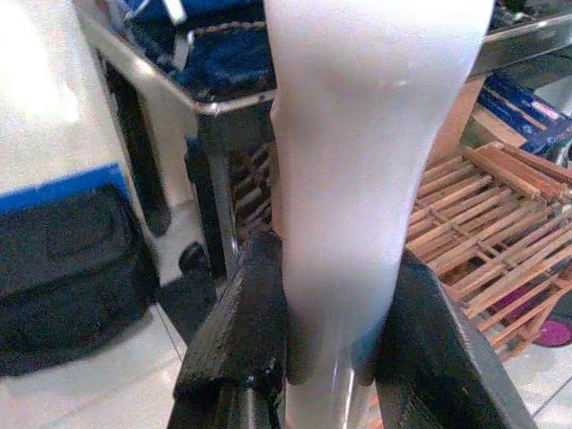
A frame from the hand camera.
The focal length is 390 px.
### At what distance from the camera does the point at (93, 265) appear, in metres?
0.864 metres

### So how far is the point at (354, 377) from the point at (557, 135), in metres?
1.012 metres

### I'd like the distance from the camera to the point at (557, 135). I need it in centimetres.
86.5 centimetres

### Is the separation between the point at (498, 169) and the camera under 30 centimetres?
no

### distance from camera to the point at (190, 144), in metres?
0.484 metres

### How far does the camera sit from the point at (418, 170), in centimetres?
6.0 centimetres

